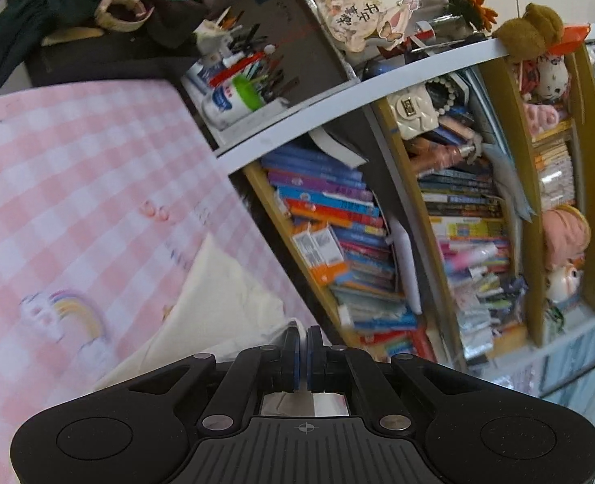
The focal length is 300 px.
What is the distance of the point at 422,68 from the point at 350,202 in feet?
1.072

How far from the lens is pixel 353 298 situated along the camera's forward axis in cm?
77.2

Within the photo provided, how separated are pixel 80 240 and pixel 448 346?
3.195ft

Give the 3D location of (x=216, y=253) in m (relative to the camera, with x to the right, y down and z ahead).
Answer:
(-0.113, 0.016, 0.416)

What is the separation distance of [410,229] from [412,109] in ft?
1.060

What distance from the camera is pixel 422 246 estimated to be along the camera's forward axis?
0.735 metres

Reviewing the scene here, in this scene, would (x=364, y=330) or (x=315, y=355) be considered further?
(x=364, y=330)

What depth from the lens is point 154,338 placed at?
249mm

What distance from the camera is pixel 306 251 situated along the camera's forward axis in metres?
0.654

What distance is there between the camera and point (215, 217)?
1.504 ft

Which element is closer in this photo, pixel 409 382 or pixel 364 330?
pixel 409 382

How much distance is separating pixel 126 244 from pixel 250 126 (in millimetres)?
399

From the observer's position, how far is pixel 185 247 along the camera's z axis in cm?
36.2

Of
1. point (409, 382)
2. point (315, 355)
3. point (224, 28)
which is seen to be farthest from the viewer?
point (224, 28)

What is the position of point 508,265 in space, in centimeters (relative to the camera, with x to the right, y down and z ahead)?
(57.1, 5.6, 67.9)

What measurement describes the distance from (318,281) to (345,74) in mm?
450

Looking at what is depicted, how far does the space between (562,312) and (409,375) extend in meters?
1.008

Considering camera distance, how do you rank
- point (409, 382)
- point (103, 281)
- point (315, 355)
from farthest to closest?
point (103, 281)
point (315, 355)
point (409, 382)

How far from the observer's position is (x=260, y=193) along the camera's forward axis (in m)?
0.590

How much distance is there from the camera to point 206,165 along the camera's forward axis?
0.495 metres

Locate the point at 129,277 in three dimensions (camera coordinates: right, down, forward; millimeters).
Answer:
(-160, 32, 257)

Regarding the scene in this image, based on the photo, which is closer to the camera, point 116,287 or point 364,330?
point 116,287

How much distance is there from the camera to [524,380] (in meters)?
1.222
